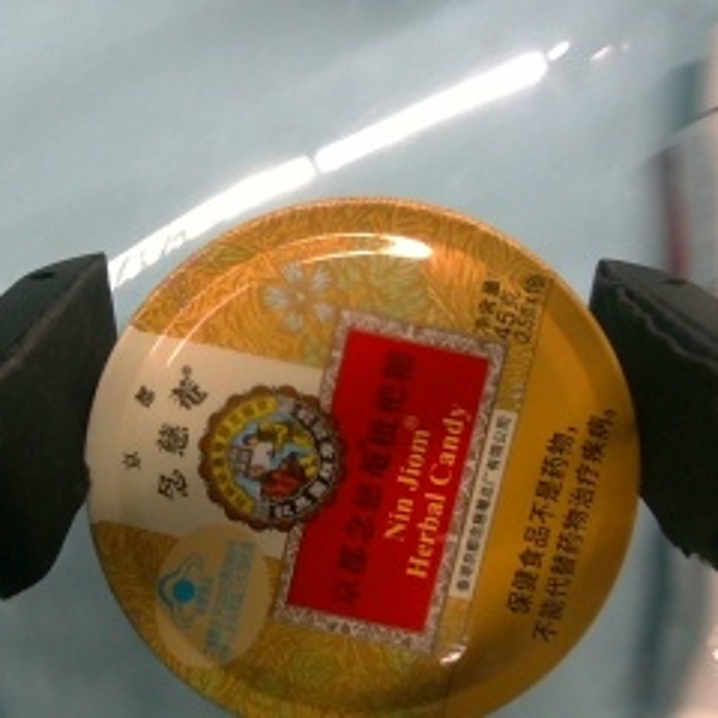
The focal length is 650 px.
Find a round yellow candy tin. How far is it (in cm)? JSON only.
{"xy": [363, 450], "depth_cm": 7.4}
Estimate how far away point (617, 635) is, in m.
0.124
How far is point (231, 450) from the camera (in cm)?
7.4
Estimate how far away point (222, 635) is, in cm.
7.6
